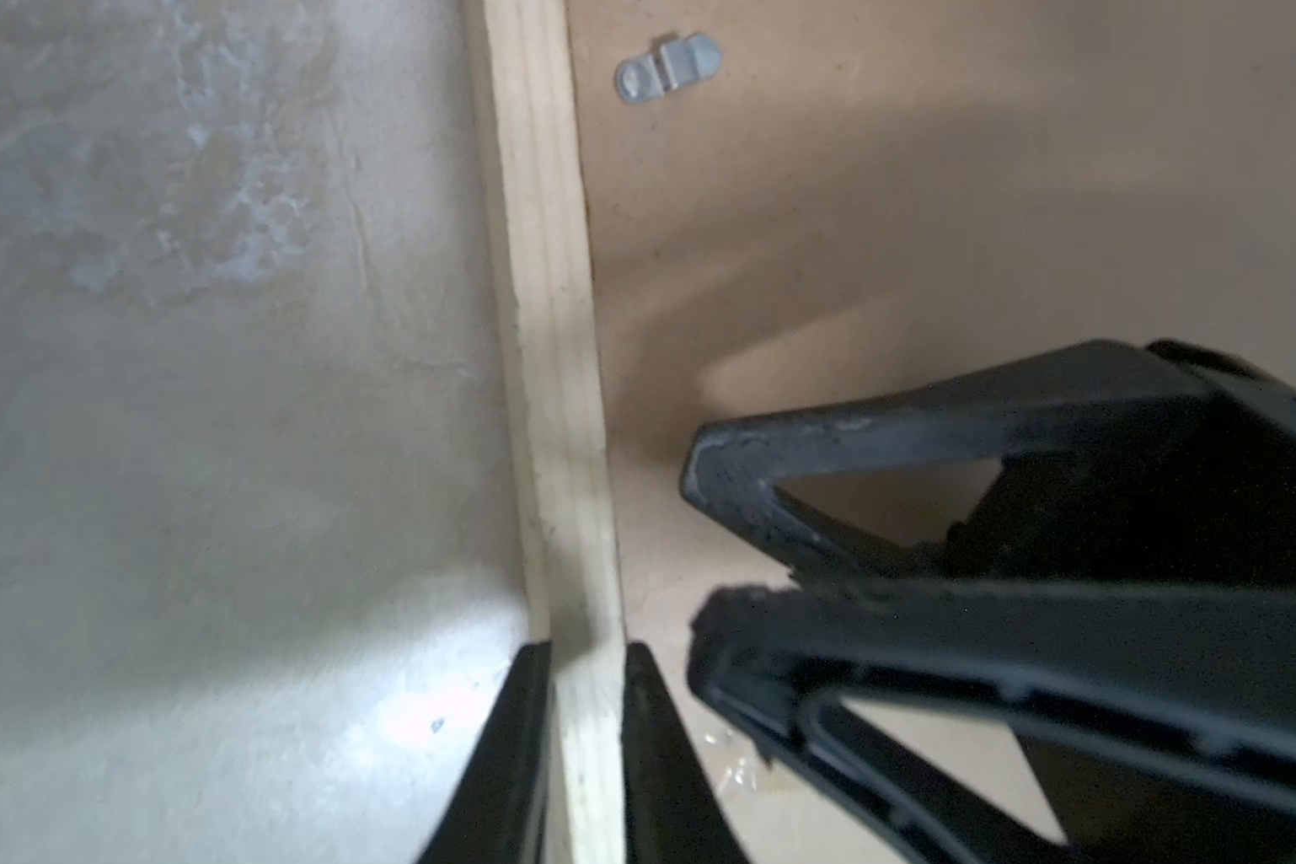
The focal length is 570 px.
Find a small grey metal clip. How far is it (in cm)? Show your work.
Position in the image: (667, 69)
Edge pixels: (615, 85), (718, 46)
Size in the image = sqrt((718 - 615)**2 + (85 - 46)**2) = 110 px
Actual size ~ 2.5 cm
Depth = focal length * actual size / size in the image = 570 * 2.5 / 110 = 13.0 cm
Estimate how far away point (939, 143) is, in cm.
14.8
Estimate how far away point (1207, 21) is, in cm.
17.9
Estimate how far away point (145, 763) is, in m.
0.102
